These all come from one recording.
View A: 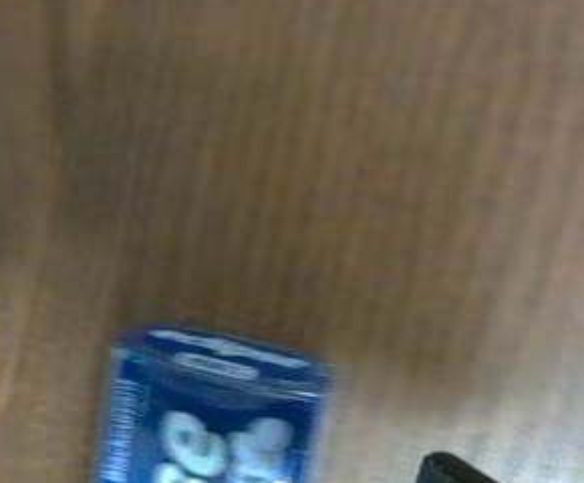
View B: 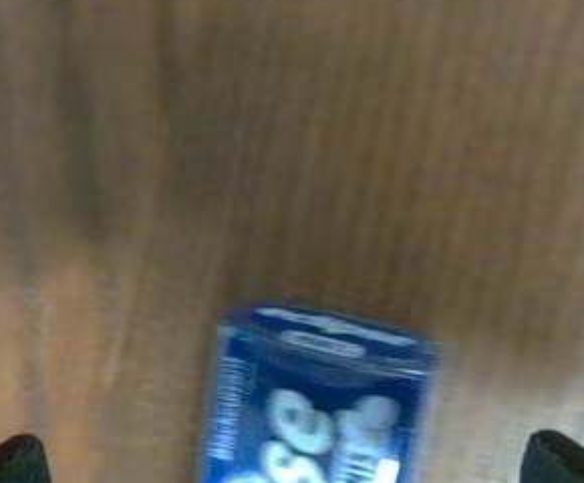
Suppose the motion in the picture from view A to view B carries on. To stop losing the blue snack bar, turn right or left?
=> Right
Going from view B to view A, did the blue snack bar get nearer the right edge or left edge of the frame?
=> Left edge
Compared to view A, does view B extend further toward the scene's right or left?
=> Left
